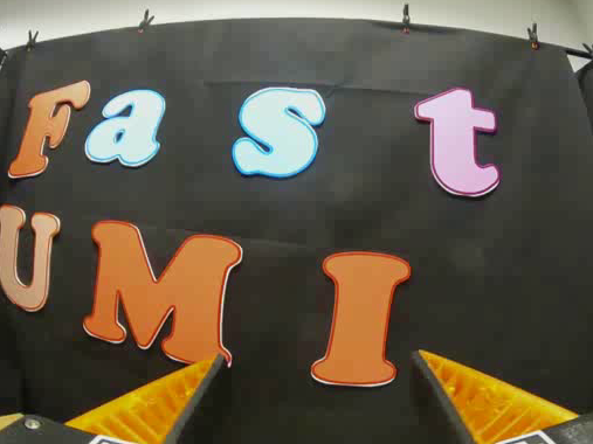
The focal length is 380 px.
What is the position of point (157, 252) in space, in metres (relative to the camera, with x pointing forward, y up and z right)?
(0.729, -0.076, -0.285)

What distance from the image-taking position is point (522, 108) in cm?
77.4

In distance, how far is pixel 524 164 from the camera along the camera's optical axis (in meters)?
0.728

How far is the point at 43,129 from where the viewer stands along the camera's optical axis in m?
0.822

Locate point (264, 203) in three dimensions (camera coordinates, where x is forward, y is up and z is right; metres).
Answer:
(0.742, 0.040, -0.063)

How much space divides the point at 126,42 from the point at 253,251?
748 millimetres

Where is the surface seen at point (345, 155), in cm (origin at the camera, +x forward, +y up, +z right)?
(76.1, 15.5, 10.2)

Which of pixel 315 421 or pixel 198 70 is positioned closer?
pixel 315 421

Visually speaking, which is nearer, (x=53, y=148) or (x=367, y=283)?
(x=367, y=283)

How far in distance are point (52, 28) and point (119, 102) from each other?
2237mm

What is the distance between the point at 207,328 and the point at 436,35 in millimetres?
1005

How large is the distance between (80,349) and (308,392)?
20.12 inches

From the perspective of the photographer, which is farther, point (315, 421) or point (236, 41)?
point (236, 41)

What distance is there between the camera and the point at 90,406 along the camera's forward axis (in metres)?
0.676

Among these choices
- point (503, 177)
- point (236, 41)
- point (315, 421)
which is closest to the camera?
point (315, 421)

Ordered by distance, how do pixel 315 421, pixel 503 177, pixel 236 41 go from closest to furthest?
pixel 315 421
pixel 503 177
pixel 236 41

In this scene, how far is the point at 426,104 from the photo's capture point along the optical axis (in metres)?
0.785

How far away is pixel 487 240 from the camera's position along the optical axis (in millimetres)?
686

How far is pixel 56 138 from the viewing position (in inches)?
31.84

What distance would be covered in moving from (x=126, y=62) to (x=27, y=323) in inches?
31.62

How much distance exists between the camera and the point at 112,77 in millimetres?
830

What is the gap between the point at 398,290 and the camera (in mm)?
677

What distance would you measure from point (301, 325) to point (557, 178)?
675mm
